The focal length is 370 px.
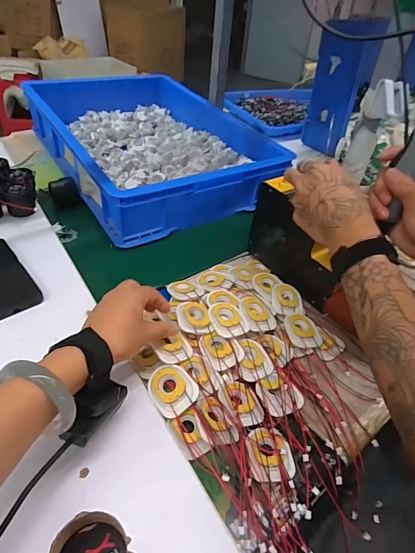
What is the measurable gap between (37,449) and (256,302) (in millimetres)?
320

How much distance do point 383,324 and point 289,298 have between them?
0.212 meters

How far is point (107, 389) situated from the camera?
13.62 inches

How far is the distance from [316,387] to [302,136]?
0.799 meters

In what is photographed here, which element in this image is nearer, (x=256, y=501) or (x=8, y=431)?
(x=8, y=431)

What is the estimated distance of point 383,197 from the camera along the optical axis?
18.85 inches

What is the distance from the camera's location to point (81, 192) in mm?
774

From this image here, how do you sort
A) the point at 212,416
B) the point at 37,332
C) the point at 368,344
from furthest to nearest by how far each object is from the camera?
the point at 37,332 → the point at 212,416 → the point at 368,344

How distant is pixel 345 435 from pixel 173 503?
210mm

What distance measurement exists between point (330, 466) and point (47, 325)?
37.4cm

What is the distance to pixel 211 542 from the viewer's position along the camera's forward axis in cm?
31.6

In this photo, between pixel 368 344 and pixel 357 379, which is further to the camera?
pixel 357 379

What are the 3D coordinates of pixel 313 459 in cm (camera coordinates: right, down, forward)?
(11.4, 19.7, 39.7)

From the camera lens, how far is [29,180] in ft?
2.270

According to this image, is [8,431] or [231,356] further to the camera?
[231,356]

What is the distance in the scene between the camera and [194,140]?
37.26 inches

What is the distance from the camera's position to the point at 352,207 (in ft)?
1.414

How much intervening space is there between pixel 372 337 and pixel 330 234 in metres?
0.135

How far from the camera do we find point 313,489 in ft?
1.231

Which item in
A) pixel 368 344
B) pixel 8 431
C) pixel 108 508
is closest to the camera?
pixel 8 431

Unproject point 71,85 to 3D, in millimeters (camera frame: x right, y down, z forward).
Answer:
(-363, -507, 982)

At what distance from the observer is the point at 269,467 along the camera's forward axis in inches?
14.99

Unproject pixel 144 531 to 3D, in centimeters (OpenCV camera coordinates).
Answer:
(-5.4, 22.0, 31.8)
